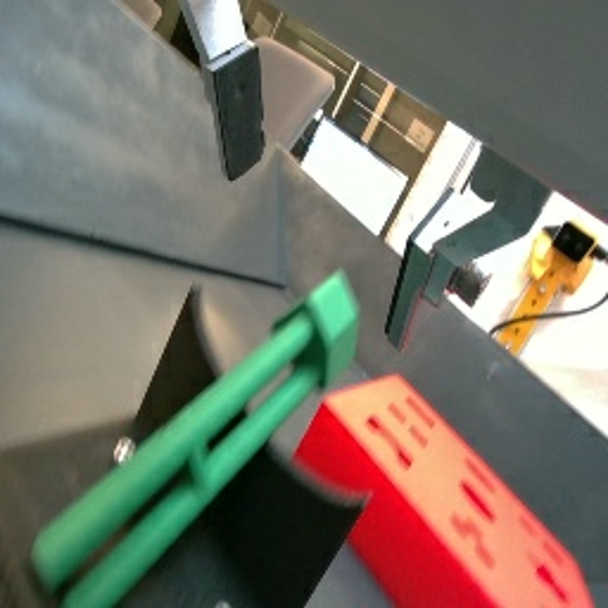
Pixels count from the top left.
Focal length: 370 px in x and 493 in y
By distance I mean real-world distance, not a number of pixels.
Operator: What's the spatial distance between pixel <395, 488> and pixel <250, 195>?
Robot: about 42.2 cm
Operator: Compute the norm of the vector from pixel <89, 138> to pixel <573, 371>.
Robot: about 66.0 cm
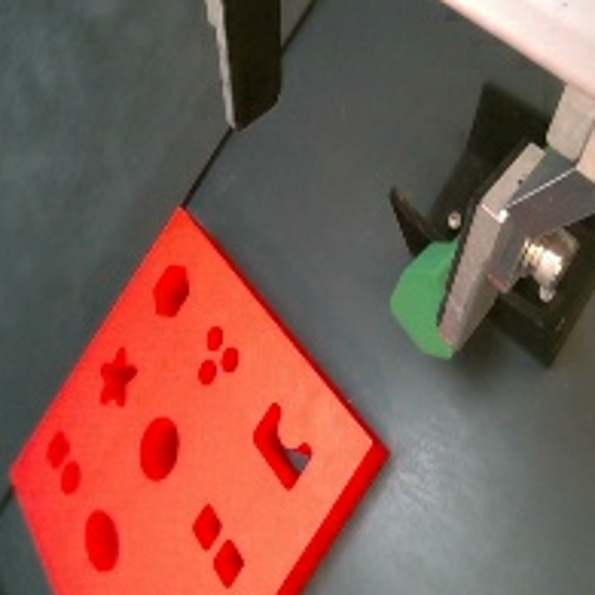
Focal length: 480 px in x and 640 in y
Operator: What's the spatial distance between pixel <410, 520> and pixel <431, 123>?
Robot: about 23.8 cm
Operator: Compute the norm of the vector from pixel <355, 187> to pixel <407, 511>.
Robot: about 20.1 cm
